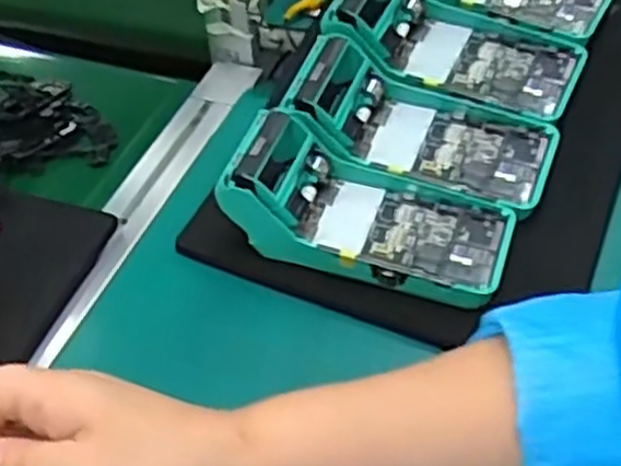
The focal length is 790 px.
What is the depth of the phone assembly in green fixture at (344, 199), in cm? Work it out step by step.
Edge pixels: (229, 161), (499, 285)
True size: about 18.5 cm
Apparent size = sqrt((499 - 229)^2 + (285 - 161)^2) = 297 px
Depth = focal length * true size / apparent size = 790 * 18.5 / 297 = 49.2 cm
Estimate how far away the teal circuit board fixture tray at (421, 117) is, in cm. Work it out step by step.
Edge pixels: (294, 76), (544, 184)
True size: about 18.5 cm
Apparent size = sqrt((544 - 294)^2 + (184 - 76)^2) = 272 px
Depth = focal length * true size / apparent size = 790 * 18.5 / 272 = 53.7 cm
